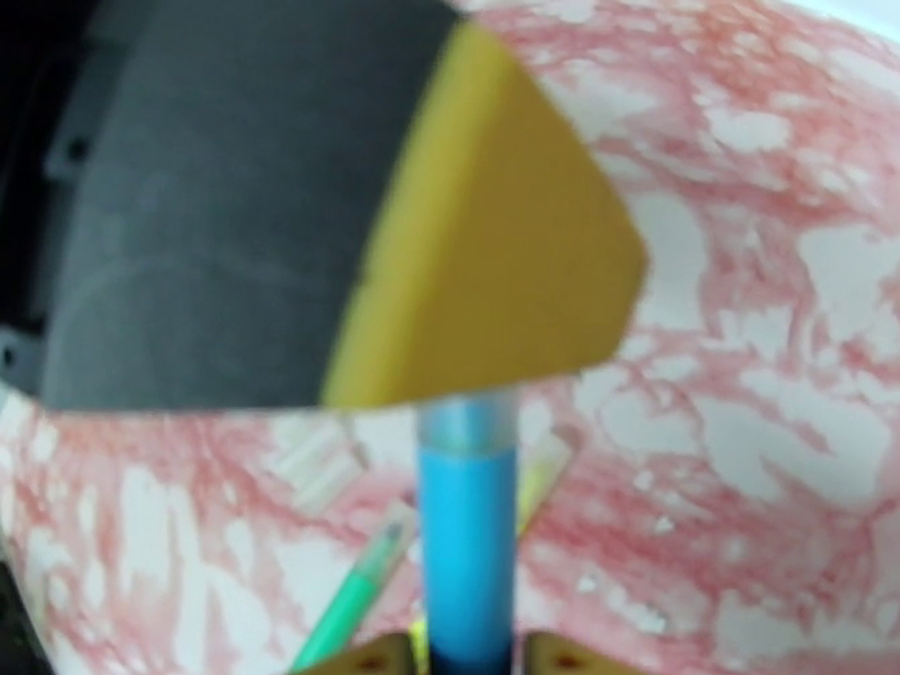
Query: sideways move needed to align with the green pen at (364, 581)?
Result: left: 4.8 cm
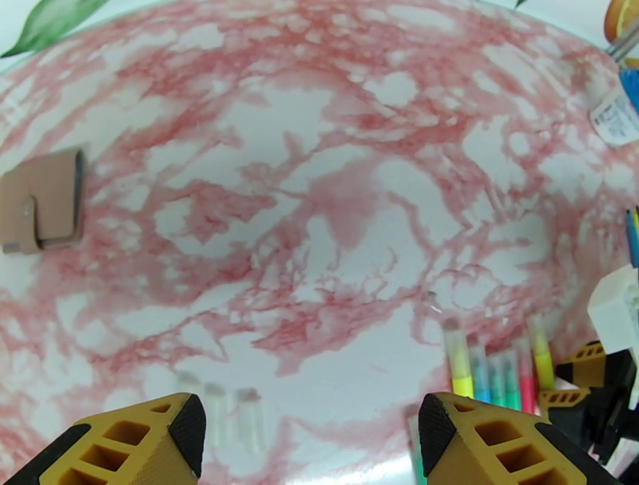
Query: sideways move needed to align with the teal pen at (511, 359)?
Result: right: 15.3 cm
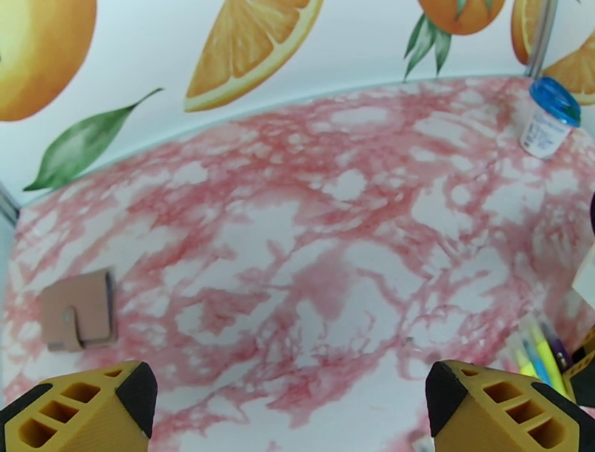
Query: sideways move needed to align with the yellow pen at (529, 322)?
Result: right: 23.6 cm
